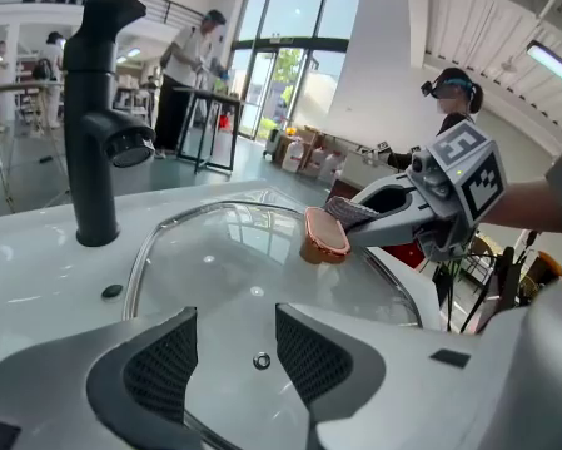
camera to the spot at (93, 73) distance pls
Give it in cm. Format: JSON

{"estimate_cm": 6.3}

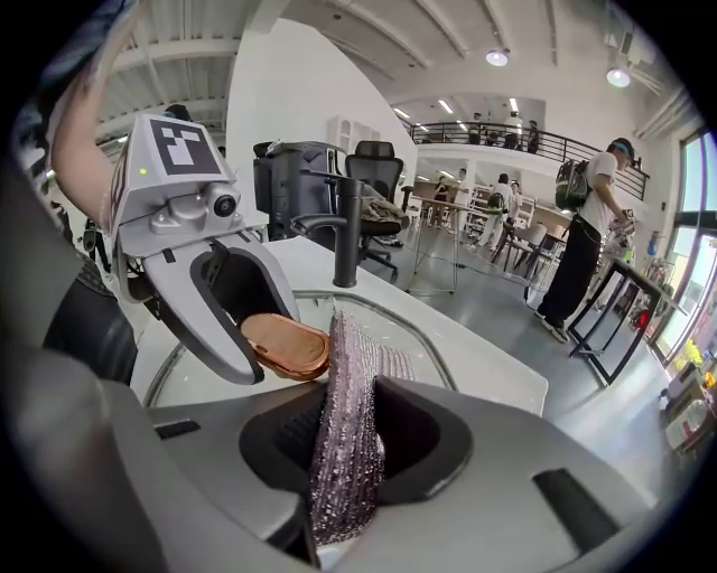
camera to the spot at (462, 321) distance pls
Give it in cm. Format: JSON

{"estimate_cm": 102.0}

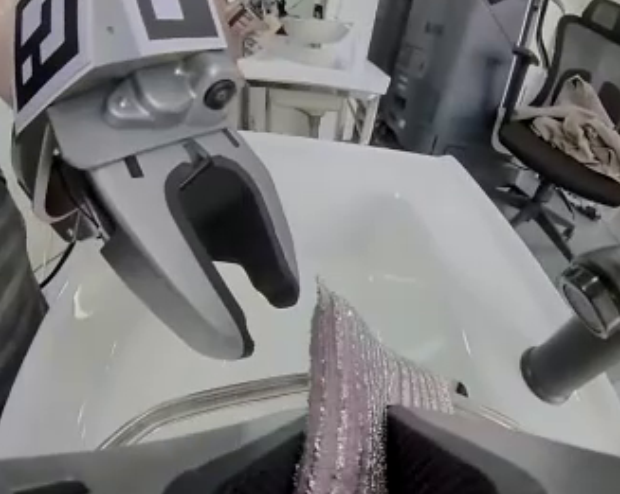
camera to the spot at (175, 61) distance pls
Give it in cm. Format: JSON

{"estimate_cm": 11.3}

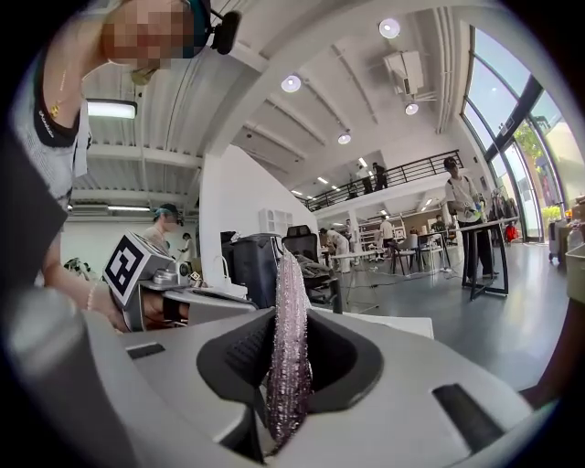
camera to the spot at (316, 110) distance pls
Give it in cm. Format: JSON

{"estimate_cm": 407.4}

